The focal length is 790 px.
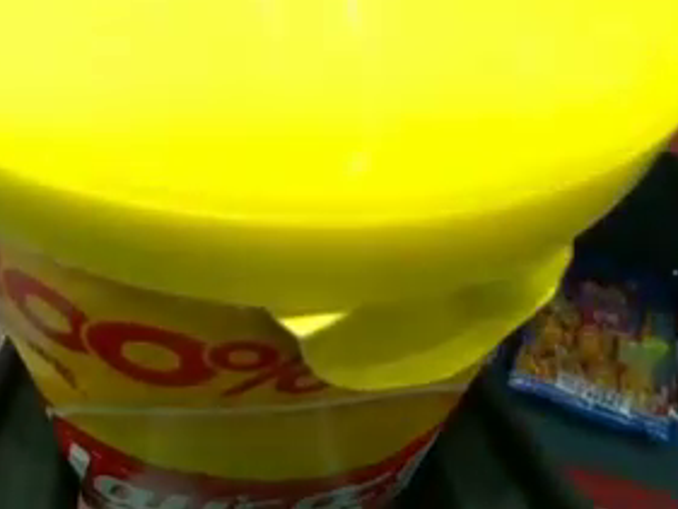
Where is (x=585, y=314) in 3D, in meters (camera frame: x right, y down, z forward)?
(0.271, 0.072, 0.961)

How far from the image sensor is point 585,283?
3.267ft

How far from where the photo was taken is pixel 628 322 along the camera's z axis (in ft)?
3.167

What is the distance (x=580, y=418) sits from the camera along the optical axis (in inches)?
34.81

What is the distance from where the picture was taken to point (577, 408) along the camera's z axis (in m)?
0.870

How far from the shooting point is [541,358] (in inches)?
35.46

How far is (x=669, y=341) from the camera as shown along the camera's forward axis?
956 millimetres

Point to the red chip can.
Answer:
(271,244)

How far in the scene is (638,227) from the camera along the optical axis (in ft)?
3.328

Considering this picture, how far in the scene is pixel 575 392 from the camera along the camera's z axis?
87.6 centimetres
